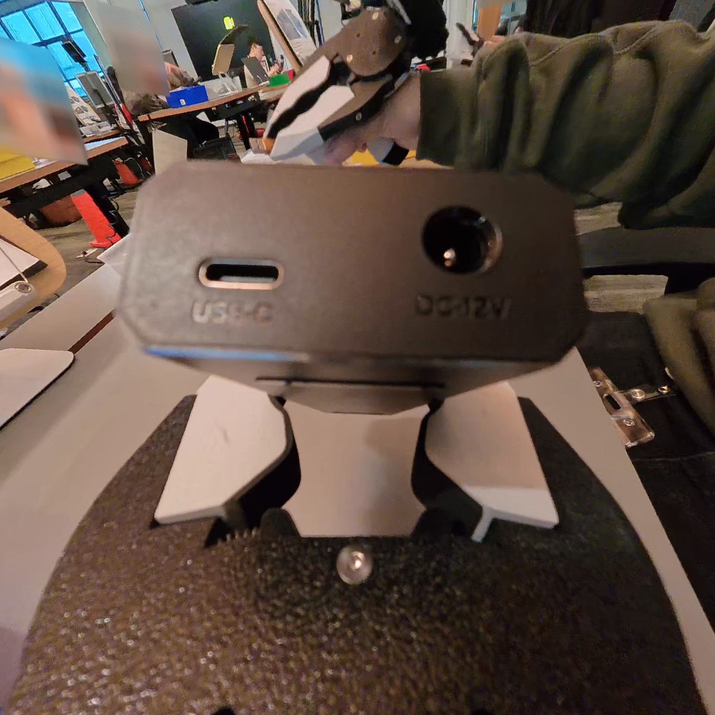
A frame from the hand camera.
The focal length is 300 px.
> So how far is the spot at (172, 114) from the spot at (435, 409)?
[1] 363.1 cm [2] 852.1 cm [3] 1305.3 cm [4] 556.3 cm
1
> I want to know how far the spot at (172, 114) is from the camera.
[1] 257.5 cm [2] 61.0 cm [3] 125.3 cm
1
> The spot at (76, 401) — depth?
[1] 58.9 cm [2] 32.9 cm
2
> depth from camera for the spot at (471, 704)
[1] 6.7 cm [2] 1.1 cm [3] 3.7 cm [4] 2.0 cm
3
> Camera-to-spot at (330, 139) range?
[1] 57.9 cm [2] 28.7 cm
2
